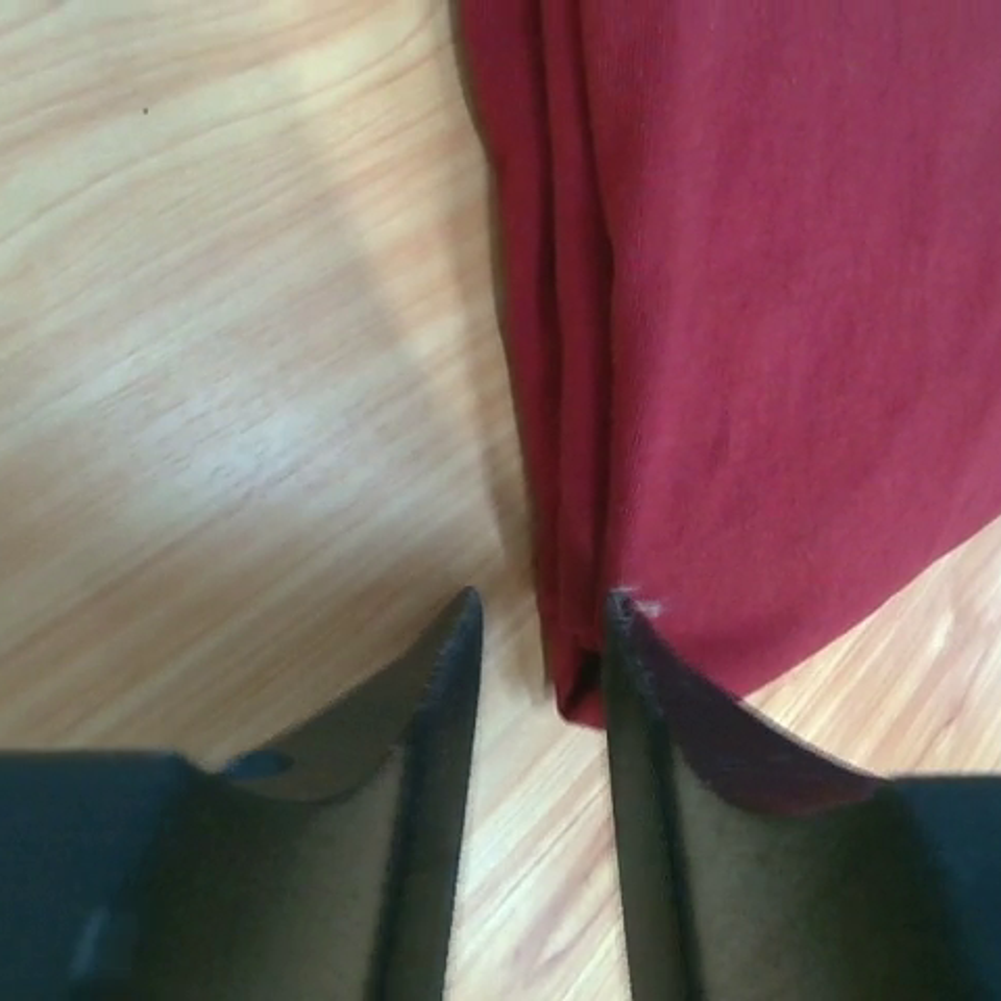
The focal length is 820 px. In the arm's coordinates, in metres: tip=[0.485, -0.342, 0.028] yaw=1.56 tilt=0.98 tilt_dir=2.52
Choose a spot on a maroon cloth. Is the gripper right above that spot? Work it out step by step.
Maroon cloth: pixel (816, 290)
Where the gripper would land: (504, 607)
Error right in the picture ≈ 0.072 m
Error up in the picture ≈ 0.065 m
Picture right, in the arm's axes = (cos(yaw), sin(yaw)) = (cos(1.56), sin(1.56)) = (0.011, 1.000)
Picture up, in the arm's axes = (-sin(yaw), cos(yaw)) = (-1.000, 0.011)
Move = error right × picture right + error up × picture up = 0.072 × (0.011, 1.000) + 0.065 × (-1.000, 0.011) = (-0.064, 0.073) m
Goal = tip + move = (0.485, -0.342) + (-0.064, 0.073) = (0.421, -0.269) m
Distance to move = √((-0.064)² + 0.073²) = 0.097 m
Lined up (within 0.02 m)? 0.097 ≥ 0.02, so no
